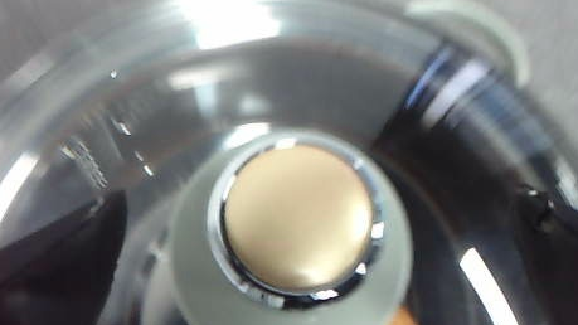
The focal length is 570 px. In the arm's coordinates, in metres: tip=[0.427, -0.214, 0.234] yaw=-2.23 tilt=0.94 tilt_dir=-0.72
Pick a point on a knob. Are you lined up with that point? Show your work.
Knob: pixel (294, 253)
Spot straight below the gripper: (315, 234)
Error right in the picture ≈ -0.005 m
Error up in the picture ≈ -0.005 m
Picture right, in the arm's axes = (cos(yaw), sin(yaw)) = (cos(-2.23), sin(-2.23)) = (-0.612, -0.790)
Picture up, in the arm's axes = (-sin(yaw), cos(yaw)) = (0.790, -0.612)
Move = error right · picture right + error up · picture up = -0.005 · (-0.612, -0.790) + (-0.005) · (0.790, -0.612) = (-0.001, 0.007) m
New position = tip + move = (0.427, -0.214) + (-0.001, 0.007) = (0.426, -0.207) m
Distance to move = √((-0.001)² + 0.007²) = 0.007 m
Lined up (within 0.02 m)? 0.007 < 0.02, so yes
